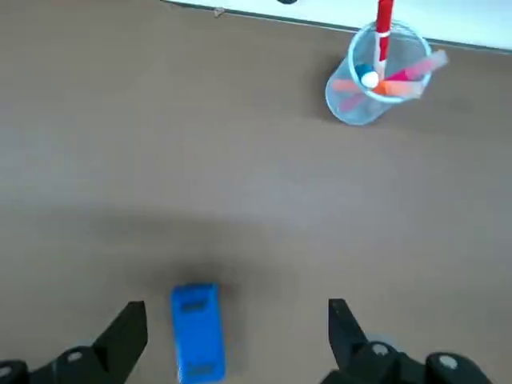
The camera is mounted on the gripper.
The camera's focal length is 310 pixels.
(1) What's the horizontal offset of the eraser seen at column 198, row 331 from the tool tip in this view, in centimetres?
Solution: left: 6.0 centimetres
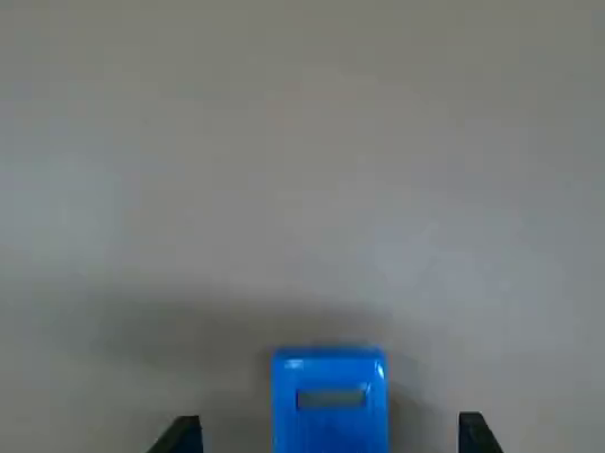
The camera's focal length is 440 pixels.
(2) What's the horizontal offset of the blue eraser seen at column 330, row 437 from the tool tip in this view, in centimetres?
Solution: left: 0.4 centimetres
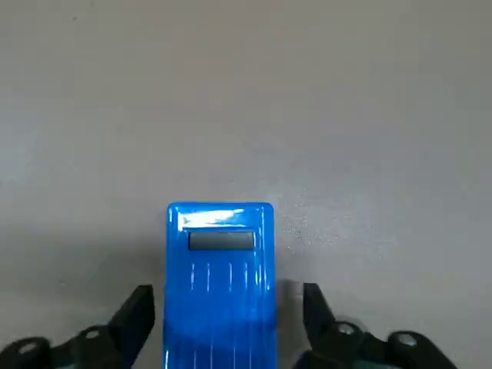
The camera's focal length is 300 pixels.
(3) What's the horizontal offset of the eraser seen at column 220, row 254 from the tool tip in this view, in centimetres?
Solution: left: 0.3 centimetres
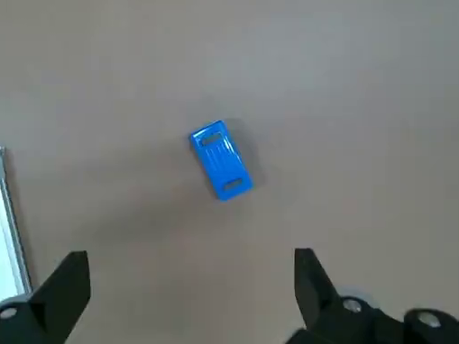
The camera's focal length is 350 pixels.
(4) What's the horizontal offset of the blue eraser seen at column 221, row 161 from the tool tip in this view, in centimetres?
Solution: right: 1.8 centimetres
